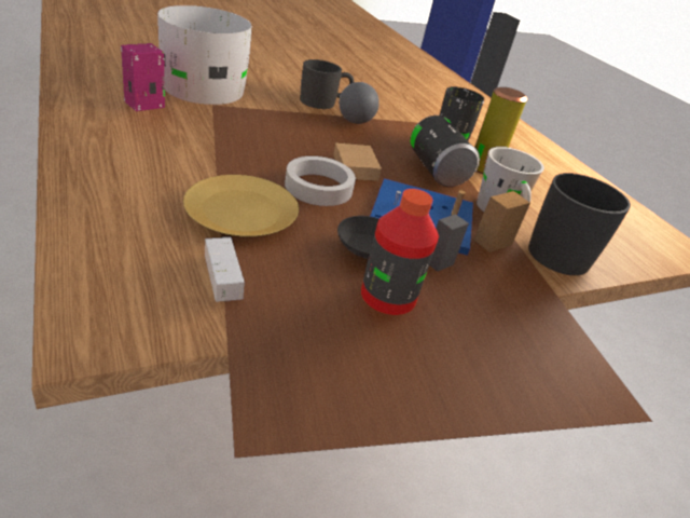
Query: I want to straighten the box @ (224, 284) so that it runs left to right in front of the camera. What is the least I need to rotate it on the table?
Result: 70°
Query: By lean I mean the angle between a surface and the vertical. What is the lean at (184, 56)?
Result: 1°
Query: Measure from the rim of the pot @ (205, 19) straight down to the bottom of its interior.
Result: 5 in
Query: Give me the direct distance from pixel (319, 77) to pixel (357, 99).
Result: 4 in
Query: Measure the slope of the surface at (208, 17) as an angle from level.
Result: 90°
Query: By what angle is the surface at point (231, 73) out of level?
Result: 87°
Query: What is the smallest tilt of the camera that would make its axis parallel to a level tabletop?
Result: 36°
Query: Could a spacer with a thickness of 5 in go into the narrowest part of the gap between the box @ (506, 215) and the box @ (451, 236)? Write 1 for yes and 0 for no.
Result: 0
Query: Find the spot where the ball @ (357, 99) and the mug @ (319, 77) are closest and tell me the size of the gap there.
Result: 1 in
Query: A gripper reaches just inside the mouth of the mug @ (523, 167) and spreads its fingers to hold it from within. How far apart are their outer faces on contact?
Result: 3 in
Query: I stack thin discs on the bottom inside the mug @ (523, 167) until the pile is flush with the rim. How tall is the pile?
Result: 3 in
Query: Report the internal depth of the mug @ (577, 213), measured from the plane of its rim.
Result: 4 in
